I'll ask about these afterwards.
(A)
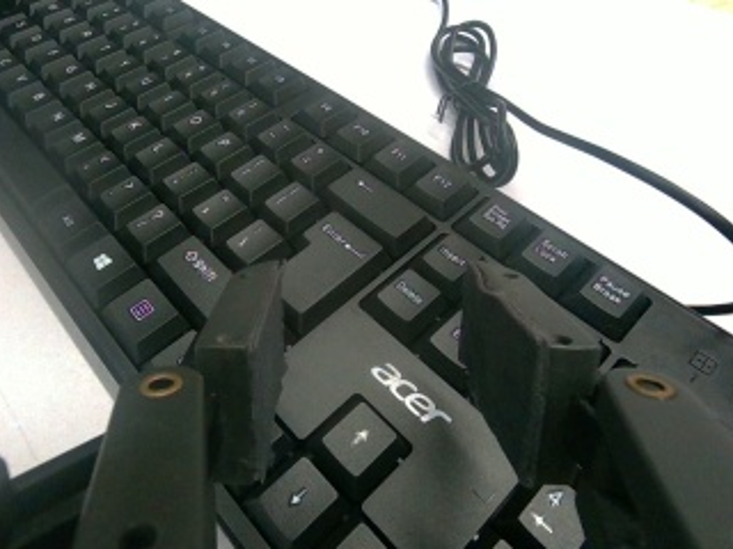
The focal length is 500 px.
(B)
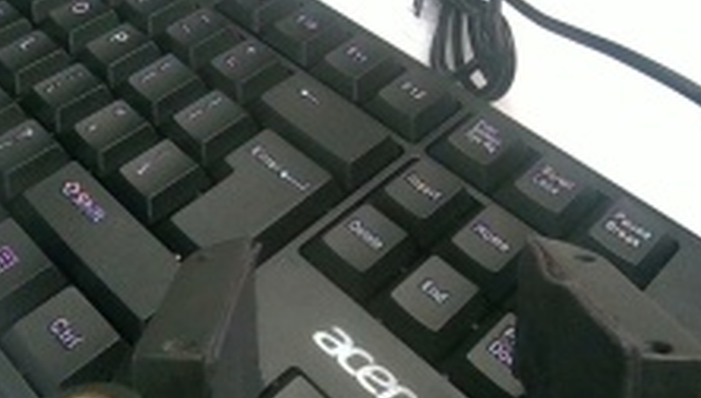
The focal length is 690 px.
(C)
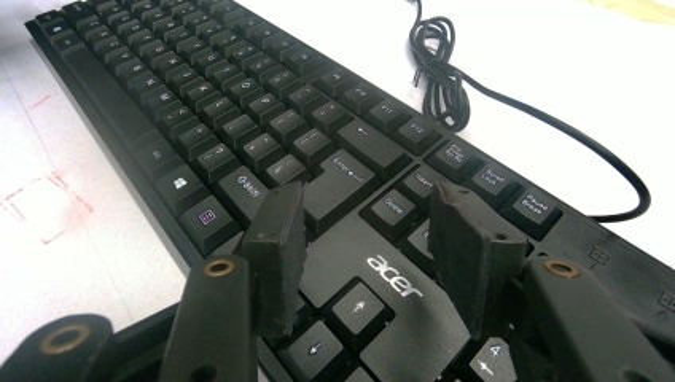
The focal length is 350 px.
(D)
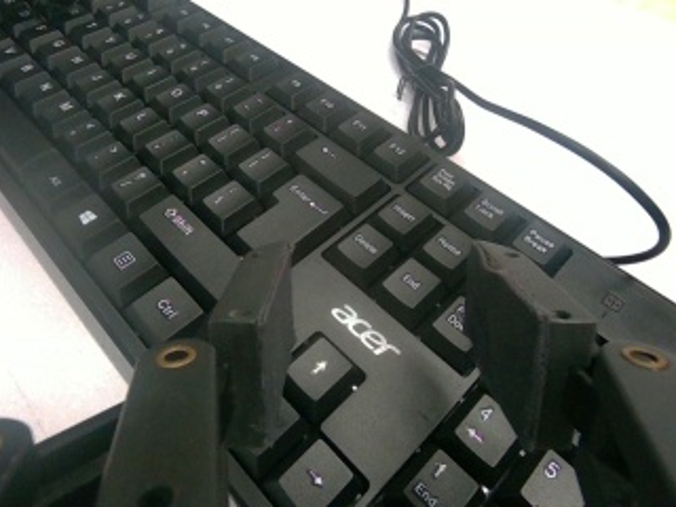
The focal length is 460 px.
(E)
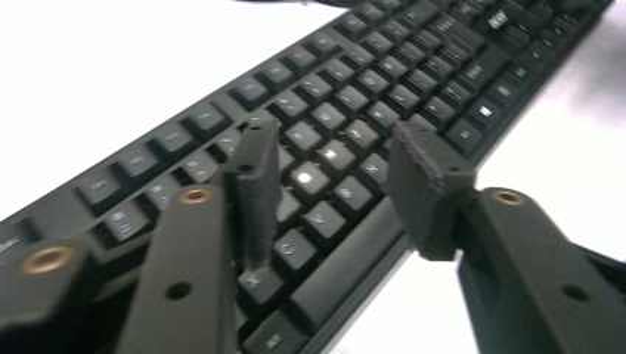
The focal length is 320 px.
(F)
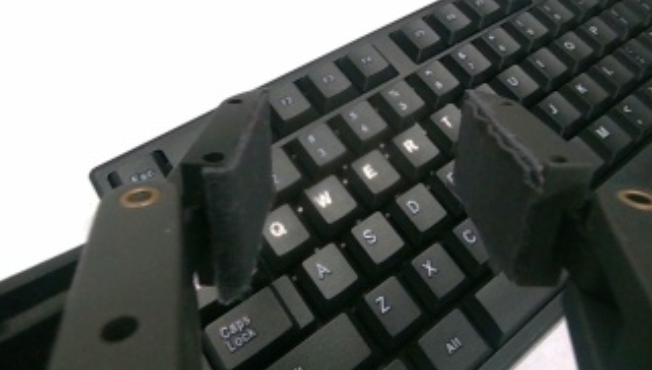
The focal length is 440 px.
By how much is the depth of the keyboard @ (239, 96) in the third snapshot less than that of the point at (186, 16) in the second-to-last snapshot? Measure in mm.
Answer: 44 millimeters
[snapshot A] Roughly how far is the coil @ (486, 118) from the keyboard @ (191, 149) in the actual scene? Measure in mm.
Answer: around 115 millimeters
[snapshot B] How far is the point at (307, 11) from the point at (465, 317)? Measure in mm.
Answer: around 101 millimeters
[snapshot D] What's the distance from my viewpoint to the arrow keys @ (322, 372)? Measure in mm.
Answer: around 121 millimeters
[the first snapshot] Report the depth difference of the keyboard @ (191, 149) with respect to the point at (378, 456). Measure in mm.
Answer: around 63 millimeters
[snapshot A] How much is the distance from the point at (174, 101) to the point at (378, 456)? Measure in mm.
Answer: around 155 millimeters
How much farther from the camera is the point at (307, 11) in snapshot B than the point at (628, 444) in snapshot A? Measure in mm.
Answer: 131 millimeters
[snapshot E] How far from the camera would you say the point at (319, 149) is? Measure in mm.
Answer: around 162 millimeters
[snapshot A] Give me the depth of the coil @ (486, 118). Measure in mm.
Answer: around 201 millimeters
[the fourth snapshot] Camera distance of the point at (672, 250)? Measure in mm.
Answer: around 179 millimeters
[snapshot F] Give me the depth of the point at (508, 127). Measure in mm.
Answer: around 89 millimeters
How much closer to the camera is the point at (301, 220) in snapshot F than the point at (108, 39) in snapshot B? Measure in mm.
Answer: 38 millimeters
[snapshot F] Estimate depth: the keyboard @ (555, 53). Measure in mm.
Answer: around 188 millimeters
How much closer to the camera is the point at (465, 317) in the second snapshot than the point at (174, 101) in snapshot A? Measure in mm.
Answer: 58 millimeters
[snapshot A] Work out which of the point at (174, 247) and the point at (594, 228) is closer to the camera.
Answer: the point at (174, 247)
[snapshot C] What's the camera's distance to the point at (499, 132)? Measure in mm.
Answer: around 194 millimeters
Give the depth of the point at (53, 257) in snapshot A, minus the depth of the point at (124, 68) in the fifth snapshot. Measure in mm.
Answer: -47 millimeters
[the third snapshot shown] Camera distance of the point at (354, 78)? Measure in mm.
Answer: around 192 millimeters
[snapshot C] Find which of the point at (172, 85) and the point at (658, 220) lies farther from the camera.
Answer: the point at (172, 85)
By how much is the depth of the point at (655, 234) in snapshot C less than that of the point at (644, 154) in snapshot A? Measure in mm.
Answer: 63 millimeters
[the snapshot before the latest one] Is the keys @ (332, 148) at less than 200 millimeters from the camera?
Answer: yes
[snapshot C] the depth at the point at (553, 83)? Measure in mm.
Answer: around 225 millimeters
